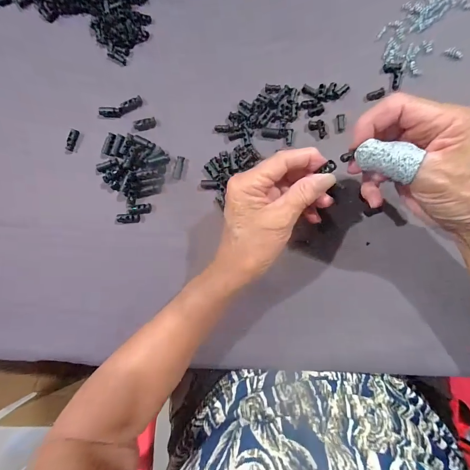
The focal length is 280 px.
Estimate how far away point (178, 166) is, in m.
0.306
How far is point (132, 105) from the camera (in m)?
0.320
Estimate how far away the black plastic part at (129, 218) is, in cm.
31.4
